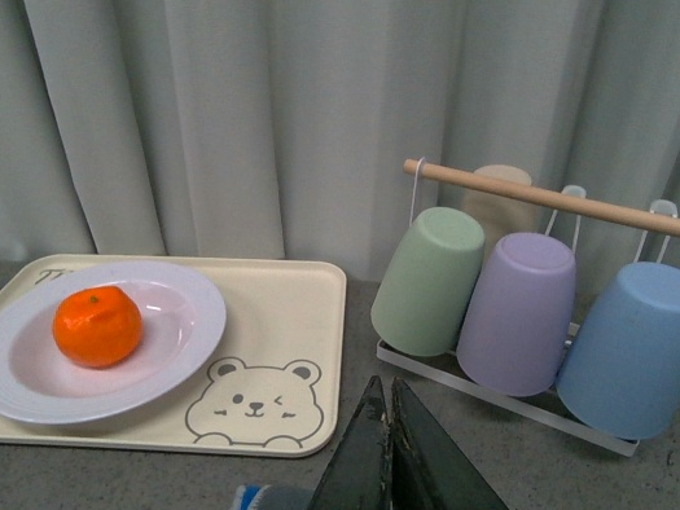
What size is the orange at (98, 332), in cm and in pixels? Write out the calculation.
True size ≈ 7.2 cm
Edges: (85, 290), (109, 364)
Size in the image = sqrt((109 - 85)^2 + (364 - 290)^2) = 78 px
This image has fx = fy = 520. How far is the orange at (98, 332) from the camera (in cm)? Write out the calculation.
Depth = focal length * true size / size in the image = 520 * 7.2 / 78 = 48.0 cm
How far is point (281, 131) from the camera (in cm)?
54.3
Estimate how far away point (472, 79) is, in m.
0.514
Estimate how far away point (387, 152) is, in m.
0.520
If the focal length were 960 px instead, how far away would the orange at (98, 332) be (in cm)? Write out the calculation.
Depth = focal length * true size / size in the image = 960 * 7.2 / 78 = 88.6 cm
